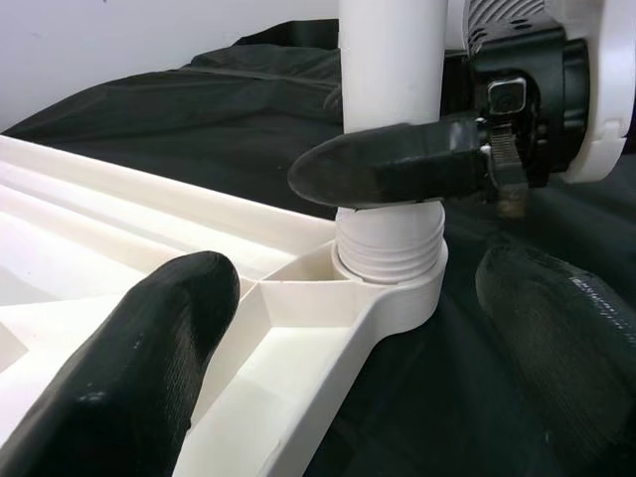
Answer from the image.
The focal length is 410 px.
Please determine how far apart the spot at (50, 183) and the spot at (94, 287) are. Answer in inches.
5.5 inches
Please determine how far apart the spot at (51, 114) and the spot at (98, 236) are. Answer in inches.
13.1 inches
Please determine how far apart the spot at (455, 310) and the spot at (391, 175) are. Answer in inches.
4.2 inches
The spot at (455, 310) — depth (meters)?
0.202 meters
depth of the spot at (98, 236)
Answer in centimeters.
25.1 centimeters
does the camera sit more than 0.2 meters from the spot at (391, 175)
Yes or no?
no
